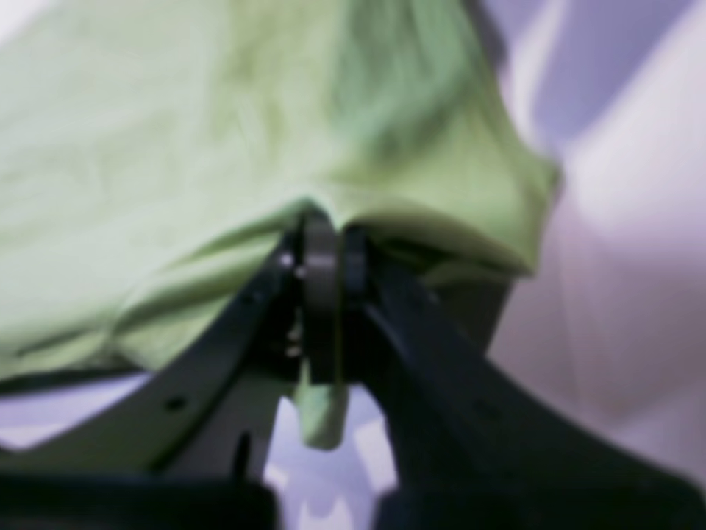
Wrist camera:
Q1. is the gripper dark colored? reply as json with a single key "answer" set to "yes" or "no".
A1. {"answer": "yes"}

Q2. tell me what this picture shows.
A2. a dark gripper is pinching a piece of light green fabric over a pale surface.

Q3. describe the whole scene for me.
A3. a blurry close-up shows a dark gripper holding a bunched-up bit of light green cloth, with a small piece of it poking out between the jaws. the rest of the cloth spreads out past the gripper. the background is a pale, whitish-lavender surface with some soft shadows on it.

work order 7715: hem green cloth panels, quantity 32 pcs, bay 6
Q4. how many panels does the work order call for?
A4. it calls for 32 pcs.

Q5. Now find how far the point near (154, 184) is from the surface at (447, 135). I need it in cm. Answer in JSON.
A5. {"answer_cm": 17.7}

